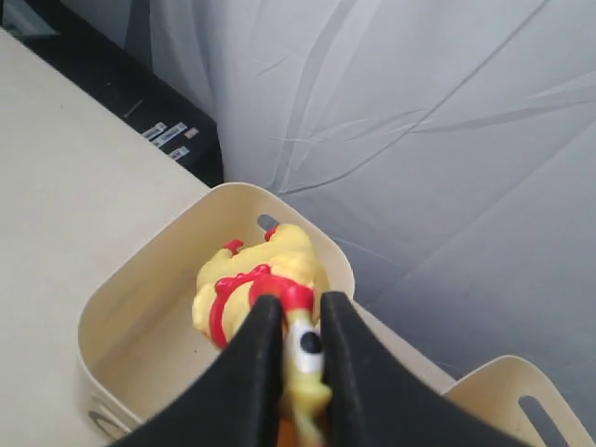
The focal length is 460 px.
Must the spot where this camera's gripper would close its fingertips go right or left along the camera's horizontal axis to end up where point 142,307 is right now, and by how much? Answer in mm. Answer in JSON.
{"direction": "left", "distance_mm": 151}

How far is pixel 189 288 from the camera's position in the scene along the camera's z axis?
498 mm

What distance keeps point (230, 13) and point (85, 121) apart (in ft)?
0.790

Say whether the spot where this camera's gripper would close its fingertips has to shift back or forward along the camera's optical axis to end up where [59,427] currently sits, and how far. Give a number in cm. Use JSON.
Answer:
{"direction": "forward", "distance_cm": 26.7}

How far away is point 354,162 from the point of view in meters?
0.636

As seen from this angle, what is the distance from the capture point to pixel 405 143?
0.581 m

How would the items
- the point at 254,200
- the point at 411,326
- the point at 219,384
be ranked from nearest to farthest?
1. the point at 219,384
2. the point at 254,200
3. the point at 411,326

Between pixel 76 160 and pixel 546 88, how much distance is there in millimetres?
517

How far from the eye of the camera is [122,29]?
0.875 meters

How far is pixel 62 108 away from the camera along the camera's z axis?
0.568 m

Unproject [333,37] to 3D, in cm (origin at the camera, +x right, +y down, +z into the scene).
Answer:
(4.5, -20.1, 55.8)

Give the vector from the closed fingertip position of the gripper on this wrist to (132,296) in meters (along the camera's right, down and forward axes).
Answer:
(-0.147, 0.049, 0.290)

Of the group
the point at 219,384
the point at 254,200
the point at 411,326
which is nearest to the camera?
the point at 219,384

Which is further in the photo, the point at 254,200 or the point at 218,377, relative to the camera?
the point at 254,200

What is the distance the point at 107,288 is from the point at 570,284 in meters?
0.526

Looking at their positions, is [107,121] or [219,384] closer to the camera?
[219,384]

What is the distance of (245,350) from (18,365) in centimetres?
40.2

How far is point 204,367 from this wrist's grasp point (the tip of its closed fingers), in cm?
37.8

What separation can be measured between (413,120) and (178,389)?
395 mm

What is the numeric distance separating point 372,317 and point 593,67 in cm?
36.6

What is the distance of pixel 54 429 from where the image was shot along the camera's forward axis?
385 millimetres

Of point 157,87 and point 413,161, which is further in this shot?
point 157,87

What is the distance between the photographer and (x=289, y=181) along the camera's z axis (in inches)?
28.30

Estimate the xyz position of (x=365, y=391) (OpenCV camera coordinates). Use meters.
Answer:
(0.011, 0.030, 0.073)

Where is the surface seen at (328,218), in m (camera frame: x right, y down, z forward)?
(0.049, 0.023, 0.714)

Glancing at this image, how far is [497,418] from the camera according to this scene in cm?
51.6

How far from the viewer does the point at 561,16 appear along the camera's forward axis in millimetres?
432
